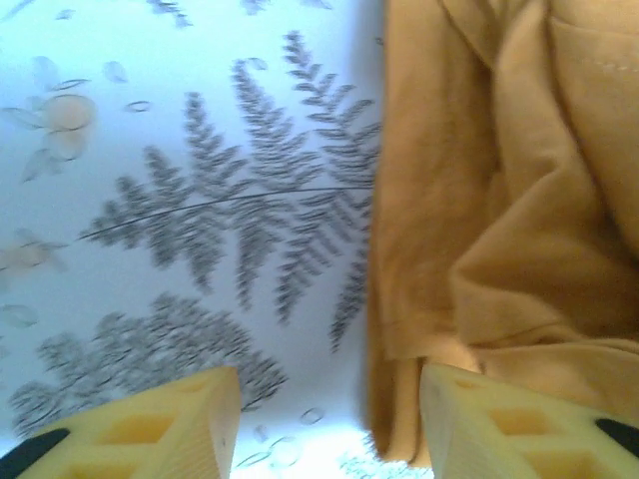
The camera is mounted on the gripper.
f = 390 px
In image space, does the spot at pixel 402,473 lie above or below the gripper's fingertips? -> below
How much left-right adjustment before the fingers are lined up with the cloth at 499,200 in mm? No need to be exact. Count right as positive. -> 50
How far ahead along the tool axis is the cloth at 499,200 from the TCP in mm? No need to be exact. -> 38
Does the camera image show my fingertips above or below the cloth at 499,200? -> below
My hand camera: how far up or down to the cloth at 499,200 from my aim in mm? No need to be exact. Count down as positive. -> -33
